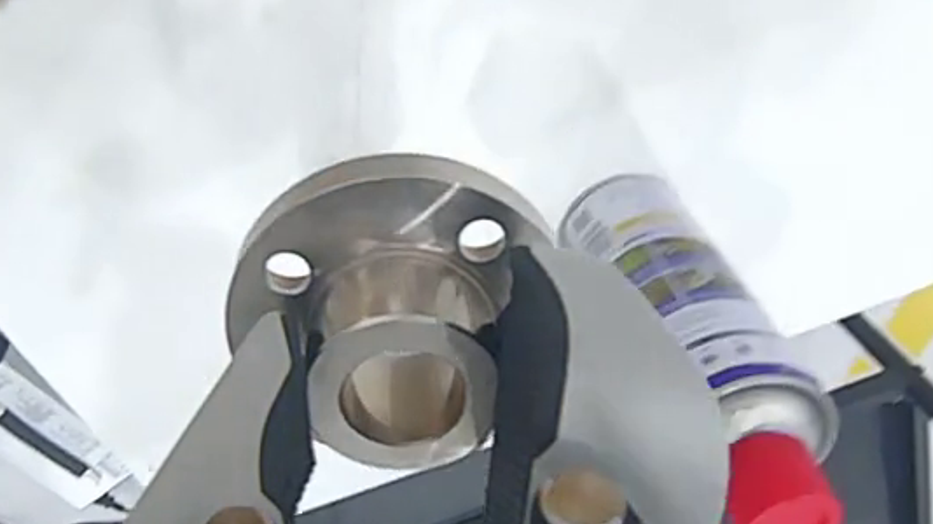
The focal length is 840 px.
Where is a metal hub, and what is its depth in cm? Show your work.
Pixel: (390, 254)
Edge pixels: (332, 448), (423, 156)
Size in the image = √((423 - 332)² + (448 - 156)²) = 306 px
Real size ≈ 4.8 cm
Distance = focal length · real size / size in the image = 840 · 4.8 / 306 = 13.2 cm
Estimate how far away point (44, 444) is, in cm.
112.2
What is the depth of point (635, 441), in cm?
9.7
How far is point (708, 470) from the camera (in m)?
0.098
